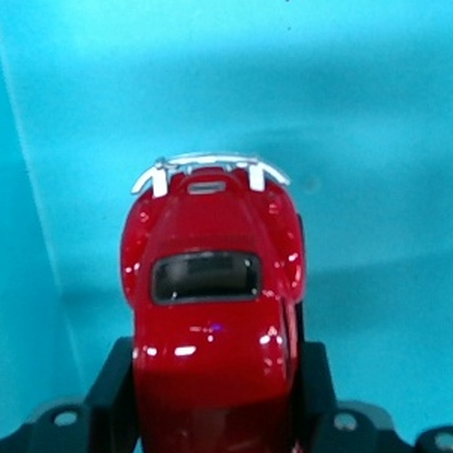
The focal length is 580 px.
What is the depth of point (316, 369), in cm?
13.9
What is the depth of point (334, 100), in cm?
23.0
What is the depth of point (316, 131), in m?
0.23
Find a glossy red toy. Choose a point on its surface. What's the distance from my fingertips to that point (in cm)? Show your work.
Where the fingertips would meet: at (224, 375), depth: about 16.4 cm
Glossy red toy: at (214, 258), depth: about 13.5 cm
Ahead = object depth - fingertip depth = 13.5 - 16.4 = -2.9 cm
Right of the fingertips: about 0.0 cm
Down from the fingertips: about -3.8 cm
Distance = sqrt(ahead^2 + right^2 + down^2) = sqrt((-2.9)^2 + 0.0^2 + (-3.8)^2) = 4.8 cm
